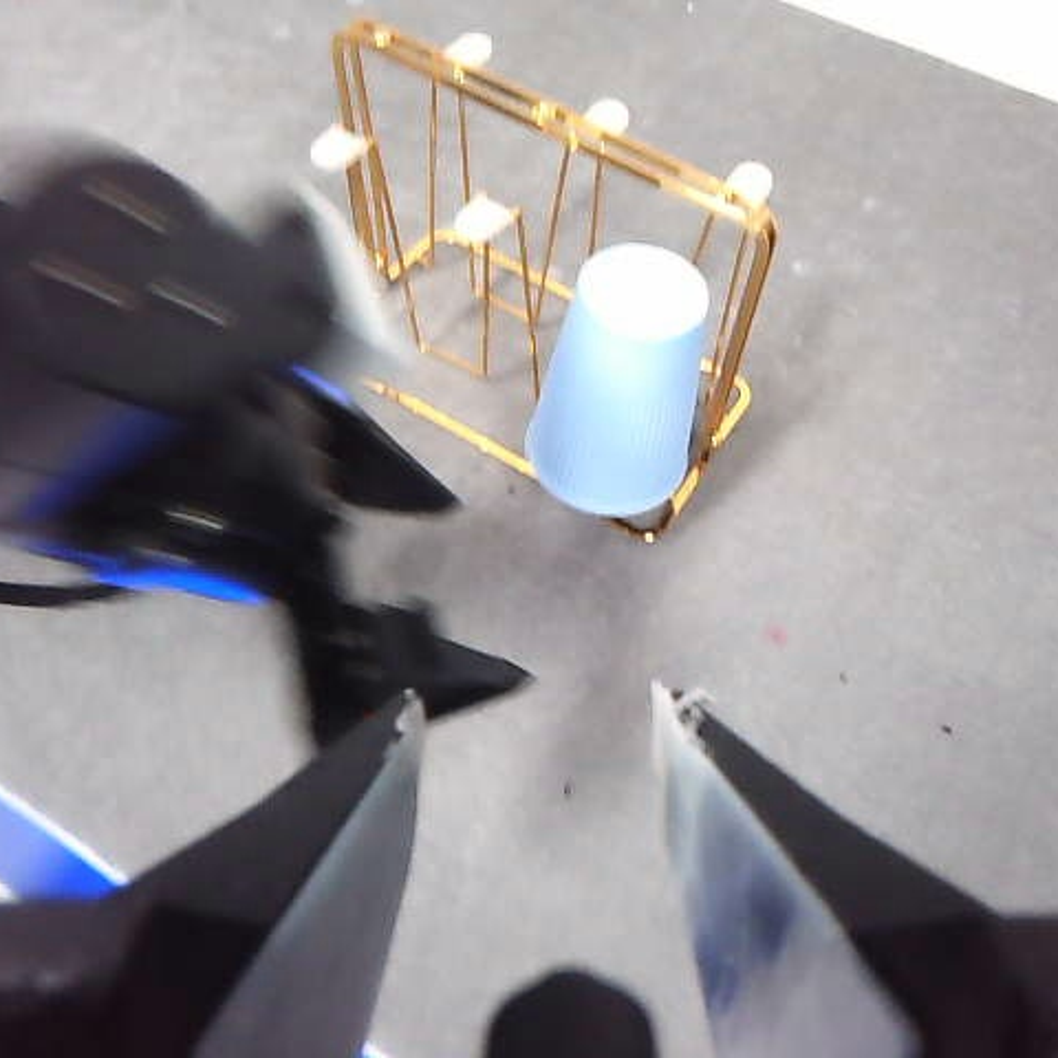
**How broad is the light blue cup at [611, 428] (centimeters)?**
6.7 centimeters

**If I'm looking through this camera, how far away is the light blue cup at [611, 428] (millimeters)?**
438 millimeters

